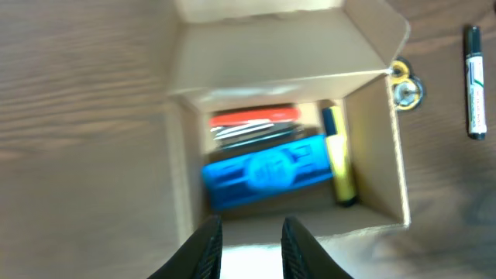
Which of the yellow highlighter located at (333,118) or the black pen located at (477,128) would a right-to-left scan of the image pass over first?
The black pen.

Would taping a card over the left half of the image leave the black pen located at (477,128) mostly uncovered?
Yes.

